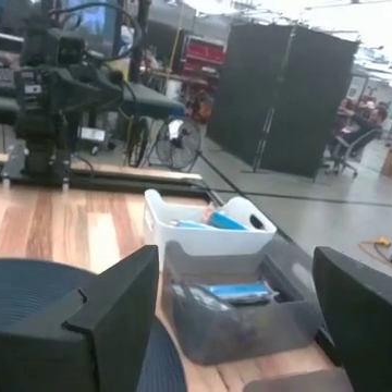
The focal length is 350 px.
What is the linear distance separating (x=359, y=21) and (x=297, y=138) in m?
1.869

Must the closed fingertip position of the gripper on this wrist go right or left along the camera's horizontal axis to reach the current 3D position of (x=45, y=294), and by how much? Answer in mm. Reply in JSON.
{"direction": "left", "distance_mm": 191}

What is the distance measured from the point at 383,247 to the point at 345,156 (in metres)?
2.237

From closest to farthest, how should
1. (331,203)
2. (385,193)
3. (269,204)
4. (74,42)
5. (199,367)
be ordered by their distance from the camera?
(199,367) < (74,42) < (269,204) < (331,203) < (385,193)

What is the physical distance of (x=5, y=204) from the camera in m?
0.604

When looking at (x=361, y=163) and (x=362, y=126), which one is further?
(x=361, y=163)

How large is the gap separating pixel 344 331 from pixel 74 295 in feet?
0.211

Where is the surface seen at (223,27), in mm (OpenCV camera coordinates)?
(347, -2094, 4417)

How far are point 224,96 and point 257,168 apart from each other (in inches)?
43.86

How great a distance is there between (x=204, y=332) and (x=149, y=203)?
0.243m

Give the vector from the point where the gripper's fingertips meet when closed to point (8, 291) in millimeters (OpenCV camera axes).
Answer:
(-230, 91, 302)

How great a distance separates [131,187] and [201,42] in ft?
13.720

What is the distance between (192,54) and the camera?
4.524 m

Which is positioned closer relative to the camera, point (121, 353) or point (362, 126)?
point (121, 353)

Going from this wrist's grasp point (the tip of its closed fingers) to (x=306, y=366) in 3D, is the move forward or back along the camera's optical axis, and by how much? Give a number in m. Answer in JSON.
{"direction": "forward", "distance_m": 0.294}

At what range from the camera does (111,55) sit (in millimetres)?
990

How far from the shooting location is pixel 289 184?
4.122 m

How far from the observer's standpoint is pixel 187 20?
14.334ft

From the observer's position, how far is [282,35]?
3737mm

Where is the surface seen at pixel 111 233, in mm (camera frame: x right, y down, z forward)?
(-140, 63, 592)

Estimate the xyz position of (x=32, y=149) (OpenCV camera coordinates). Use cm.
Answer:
(-31.6, -8.9, 68.9)

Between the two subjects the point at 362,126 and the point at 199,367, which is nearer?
the point at 199,367

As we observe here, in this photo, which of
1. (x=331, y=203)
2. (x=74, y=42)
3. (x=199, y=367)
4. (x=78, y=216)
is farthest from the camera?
(x=331, y=203)

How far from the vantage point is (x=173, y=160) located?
3681 millimetres

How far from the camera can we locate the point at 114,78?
0.591m

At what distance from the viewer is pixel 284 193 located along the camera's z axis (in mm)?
3815

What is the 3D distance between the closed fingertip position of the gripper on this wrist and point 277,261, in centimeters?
43.7
